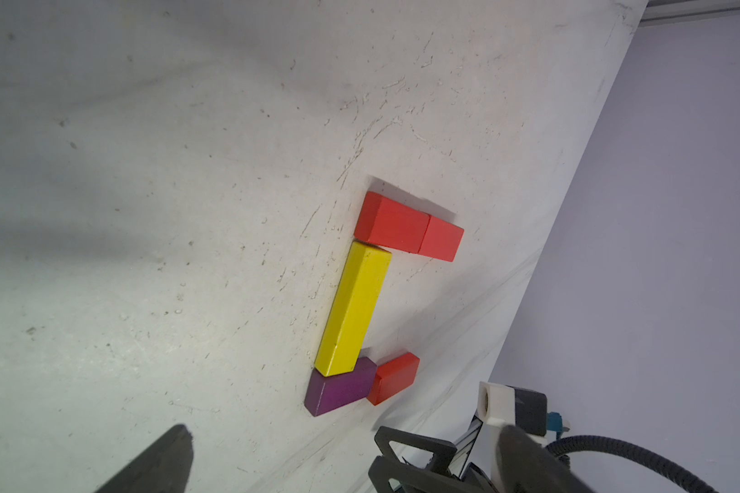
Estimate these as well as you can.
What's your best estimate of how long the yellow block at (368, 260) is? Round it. Best guess, 9 centimetres.
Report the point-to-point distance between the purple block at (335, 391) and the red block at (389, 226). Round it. Approximately 12 centimetres.
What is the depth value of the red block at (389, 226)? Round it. Its depth is about 20 centimetres.
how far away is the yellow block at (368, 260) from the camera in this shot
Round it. Approximately 20 centimetres.
